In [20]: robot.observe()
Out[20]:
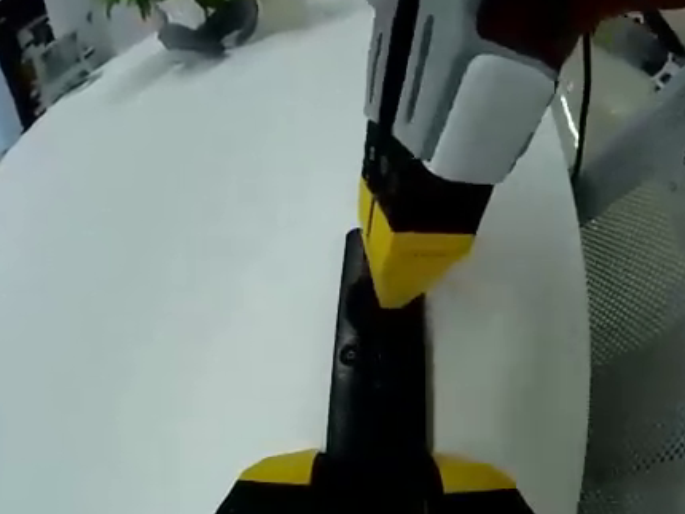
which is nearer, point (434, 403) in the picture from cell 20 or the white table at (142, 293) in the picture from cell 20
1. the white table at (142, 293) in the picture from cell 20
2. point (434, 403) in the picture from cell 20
2.
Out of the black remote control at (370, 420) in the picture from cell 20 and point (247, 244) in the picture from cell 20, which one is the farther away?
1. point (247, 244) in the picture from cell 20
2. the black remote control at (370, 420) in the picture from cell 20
1.
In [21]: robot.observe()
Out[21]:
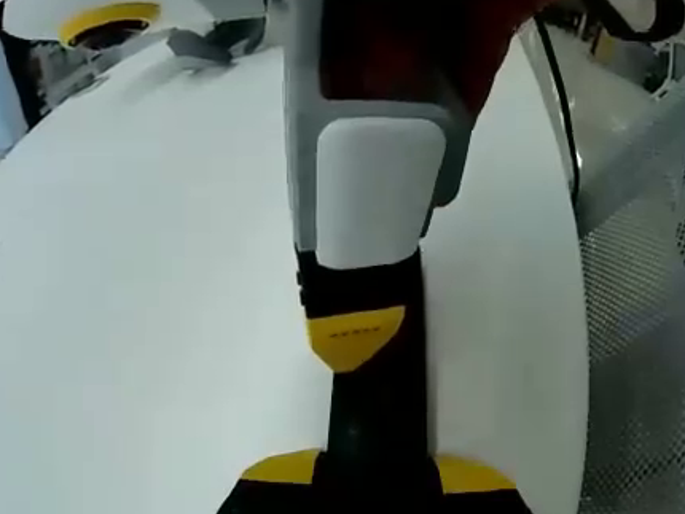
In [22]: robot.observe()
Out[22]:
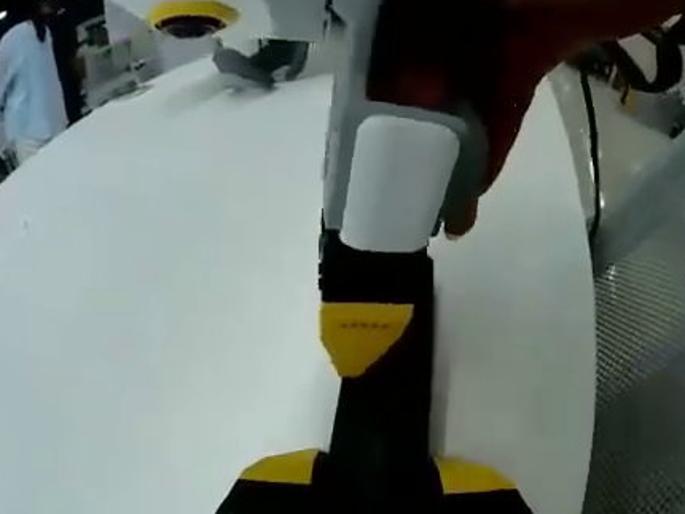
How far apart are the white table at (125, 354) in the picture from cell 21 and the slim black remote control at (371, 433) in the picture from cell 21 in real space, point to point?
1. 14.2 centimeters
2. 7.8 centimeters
1.
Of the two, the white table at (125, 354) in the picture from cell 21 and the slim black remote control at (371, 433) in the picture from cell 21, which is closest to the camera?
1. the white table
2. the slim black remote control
2.
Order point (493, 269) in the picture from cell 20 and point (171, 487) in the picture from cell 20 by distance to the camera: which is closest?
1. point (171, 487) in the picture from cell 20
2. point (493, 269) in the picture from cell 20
1.
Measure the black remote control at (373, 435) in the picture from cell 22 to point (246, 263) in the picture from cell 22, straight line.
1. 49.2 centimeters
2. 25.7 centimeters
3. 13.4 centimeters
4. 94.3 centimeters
3.
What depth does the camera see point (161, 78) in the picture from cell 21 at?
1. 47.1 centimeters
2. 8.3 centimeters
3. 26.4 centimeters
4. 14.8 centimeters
1.
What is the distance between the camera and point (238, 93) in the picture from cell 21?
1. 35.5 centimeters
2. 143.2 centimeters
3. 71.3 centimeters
1.
